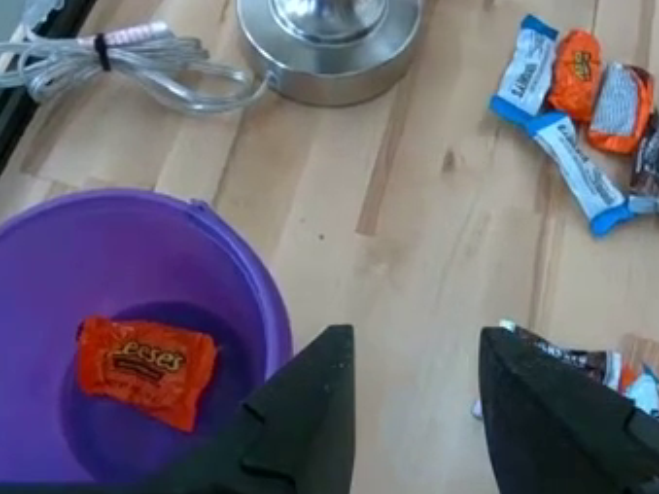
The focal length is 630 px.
the point at (201, 211) camera depth: 28 centimetres
the point at (308, 187) camera depth: 41 centimetres
the point at (638, 63) camera depth: 46 centimetres
the point at (319, 407) camera depth: 7 centimetres
the point at (135, 448) camera depth: 35 centimetres
the point at (547, 37) camera depth: 44 centimetres
dist the point at (135, 448) to the point at (319, 407): 31 centimetres
